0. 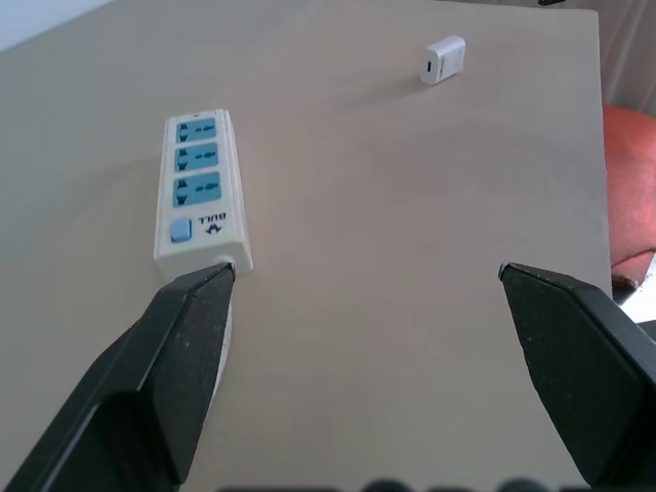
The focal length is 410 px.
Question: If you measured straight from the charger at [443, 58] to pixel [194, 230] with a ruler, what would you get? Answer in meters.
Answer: 0.319 m

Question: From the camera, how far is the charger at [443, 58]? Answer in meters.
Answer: 0.413 m

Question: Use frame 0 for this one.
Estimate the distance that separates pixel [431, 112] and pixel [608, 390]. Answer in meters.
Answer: 0.379 m

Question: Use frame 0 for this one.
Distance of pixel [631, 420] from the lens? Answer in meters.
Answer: 0.059 m

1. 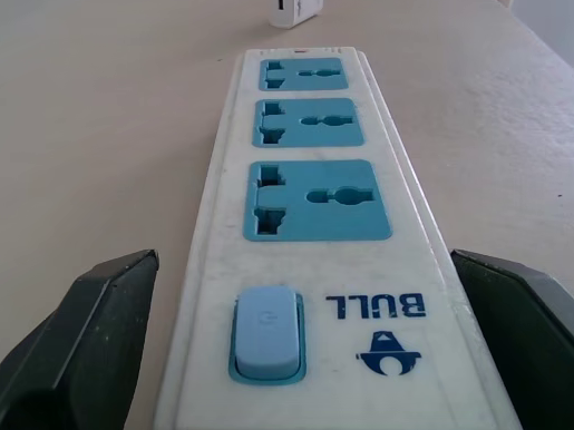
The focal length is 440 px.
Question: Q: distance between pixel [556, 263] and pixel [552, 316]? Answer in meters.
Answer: 0.070 m

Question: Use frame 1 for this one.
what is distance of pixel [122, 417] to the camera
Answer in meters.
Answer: 0.075 m

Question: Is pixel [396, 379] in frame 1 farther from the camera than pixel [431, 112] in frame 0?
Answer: No

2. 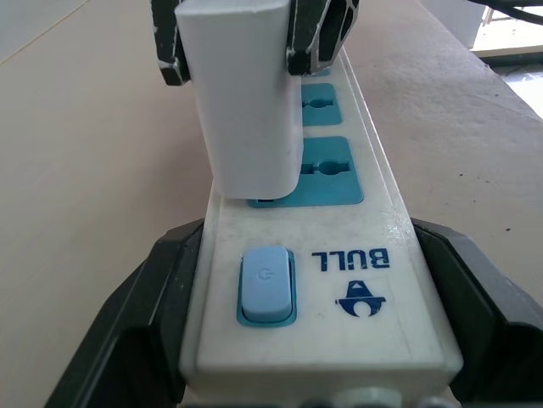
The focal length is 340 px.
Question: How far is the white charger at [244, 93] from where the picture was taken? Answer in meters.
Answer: 0.066 m

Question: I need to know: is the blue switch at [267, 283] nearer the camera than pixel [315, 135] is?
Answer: Yes

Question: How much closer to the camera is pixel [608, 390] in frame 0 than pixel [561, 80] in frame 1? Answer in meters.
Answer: 0.164 m

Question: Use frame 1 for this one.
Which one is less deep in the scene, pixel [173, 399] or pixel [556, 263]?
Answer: Pixel [173, 399]

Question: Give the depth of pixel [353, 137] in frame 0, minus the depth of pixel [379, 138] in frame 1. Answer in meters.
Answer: 0.257 m

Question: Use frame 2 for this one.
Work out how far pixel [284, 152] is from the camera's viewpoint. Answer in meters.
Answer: 0.085 m

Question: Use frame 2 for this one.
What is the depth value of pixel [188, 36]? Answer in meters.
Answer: 0.061 m

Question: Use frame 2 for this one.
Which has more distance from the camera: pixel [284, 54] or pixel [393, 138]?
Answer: Pixel [393, 138]

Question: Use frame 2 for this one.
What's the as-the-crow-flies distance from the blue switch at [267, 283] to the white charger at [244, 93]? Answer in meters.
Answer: 0.041 m

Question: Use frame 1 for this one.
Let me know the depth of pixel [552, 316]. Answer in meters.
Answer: 0.070 m

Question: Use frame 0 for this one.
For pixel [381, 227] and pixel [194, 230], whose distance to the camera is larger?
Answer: Pixel [381, 227]

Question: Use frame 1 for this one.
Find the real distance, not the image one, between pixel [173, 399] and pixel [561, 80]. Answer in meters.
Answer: 0.244 m

